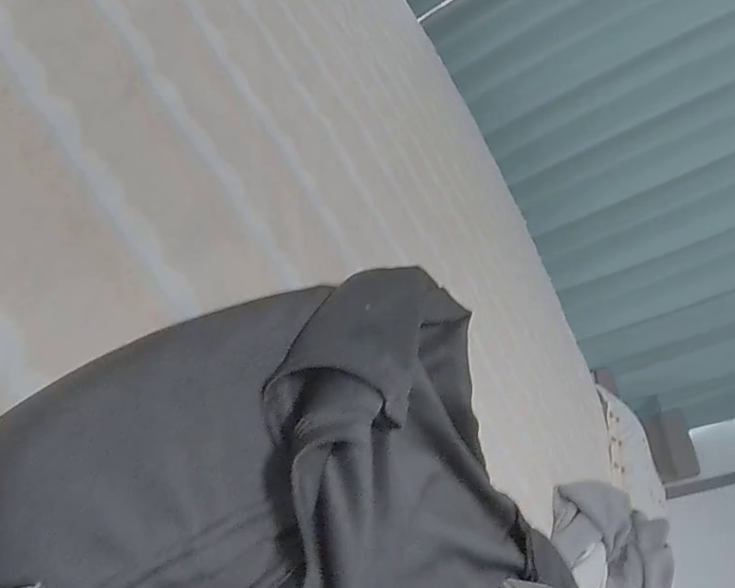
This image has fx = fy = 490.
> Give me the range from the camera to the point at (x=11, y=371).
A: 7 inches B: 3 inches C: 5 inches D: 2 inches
C
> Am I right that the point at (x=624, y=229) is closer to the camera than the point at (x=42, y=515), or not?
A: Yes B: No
B
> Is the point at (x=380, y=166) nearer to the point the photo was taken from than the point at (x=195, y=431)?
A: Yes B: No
B
